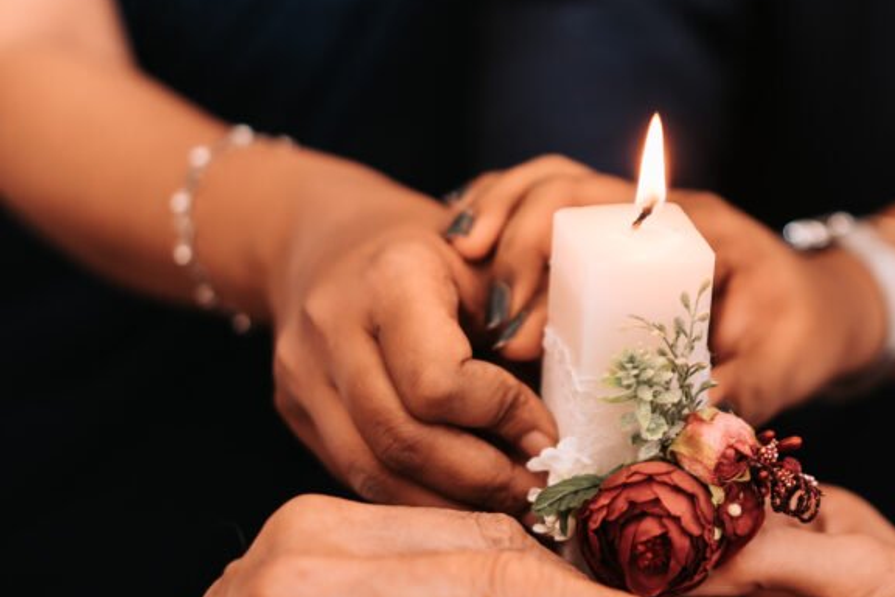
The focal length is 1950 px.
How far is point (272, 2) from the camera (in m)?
0.938
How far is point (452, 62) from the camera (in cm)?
96.6
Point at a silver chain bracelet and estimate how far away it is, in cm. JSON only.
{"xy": [187, 218], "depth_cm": 78.7}
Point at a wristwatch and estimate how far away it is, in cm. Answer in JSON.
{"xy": [888, 275], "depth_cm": 80.6}
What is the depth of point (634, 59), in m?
0.889
